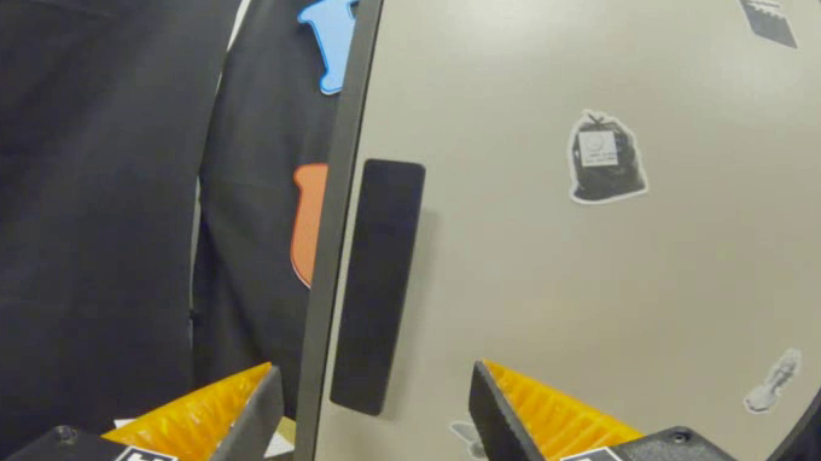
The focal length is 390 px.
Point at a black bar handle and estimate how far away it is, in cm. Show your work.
Position in the image: (392, 180)
Endpoints: (345, 282), (405, 291)
Apparent size = sqrt((405 - 345)**2 + (291 - 282)**2) = 61 px
Real size ~ 3.2 cm
Distance = focal length * real size / apparent size = 390 * 3.2 / 61 = 20.5 cm
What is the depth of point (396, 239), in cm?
19.3
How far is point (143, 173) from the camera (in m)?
0.710
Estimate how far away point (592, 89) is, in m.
0.178
